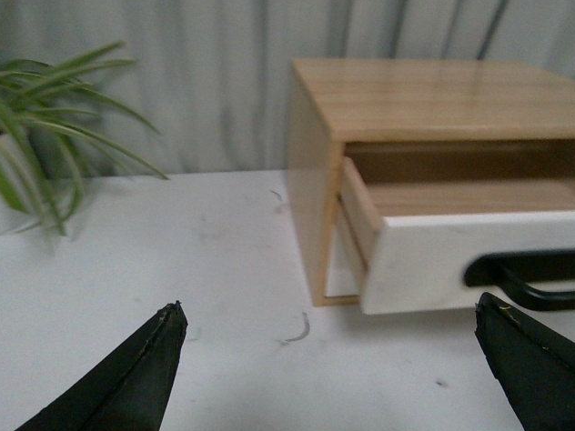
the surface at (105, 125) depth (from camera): 57 cm
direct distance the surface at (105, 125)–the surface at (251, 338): 42 cm
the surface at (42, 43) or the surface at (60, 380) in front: The surface at (60, 380)
